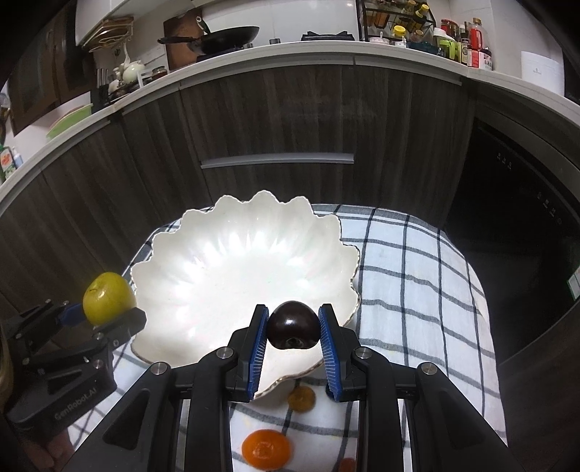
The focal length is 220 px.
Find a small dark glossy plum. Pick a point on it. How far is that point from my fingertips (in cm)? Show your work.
Where the fingertips would meet: at (294, 311), depth ≈ 12.9 cm
Small dark glossy plum: at (293, 325), depth ≈ 10.0 cm
Ahead = object depth - fingertip depth = 10.0 - 12.9 = -2.9 cm
Right of the fingertips ≈ -0.1 cm
Down from the fingertips ≈ -0.2 cm
Straight-line distance = sqrt(ahead^2 + right^2 + down^2) = sqrt((-2.9)^2 + (-0.1)^2 + (-0.2)^2) = 2.9 cm
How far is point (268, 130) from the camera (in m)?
0.672
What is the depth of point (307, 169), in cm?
75.3
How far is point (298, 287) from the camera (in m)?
0.282
